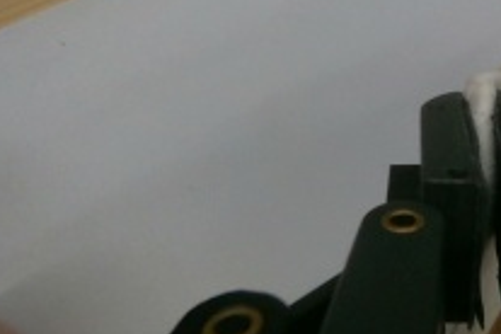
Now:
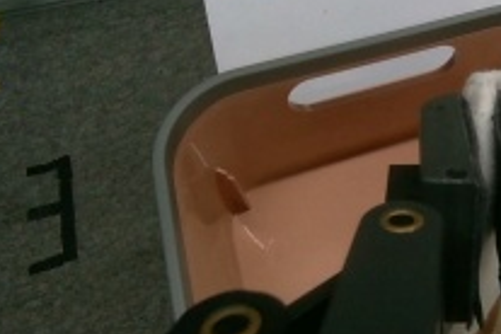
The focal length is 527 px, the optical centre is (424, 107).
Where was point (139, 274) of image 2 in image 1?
out of view
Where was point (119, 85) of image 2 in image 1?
out of view
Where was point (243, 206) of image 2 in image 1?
out of view
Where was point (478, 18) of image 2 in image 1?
out of view
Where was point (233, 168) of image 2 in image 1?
out of view
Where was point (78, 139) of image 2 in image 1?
out of view
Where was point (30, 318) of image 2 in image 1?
out of view
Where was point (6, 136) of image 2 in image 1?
out of view
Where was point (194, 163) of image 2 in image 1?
out of view
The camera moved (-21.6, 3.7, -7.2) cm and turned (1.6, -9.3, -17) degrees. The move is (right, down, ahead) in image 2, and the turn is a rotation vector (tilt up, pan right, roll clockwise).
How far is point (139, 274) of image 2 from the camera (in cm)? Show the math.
Match in image 1: out of view, so can't triangulate
Estimated depth ≈ 83.8 cm
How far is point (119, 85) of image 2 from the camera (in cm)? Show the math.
Match in image 1: out of view, so can't triangulate
Estimated depth ≈ 100.8 cm
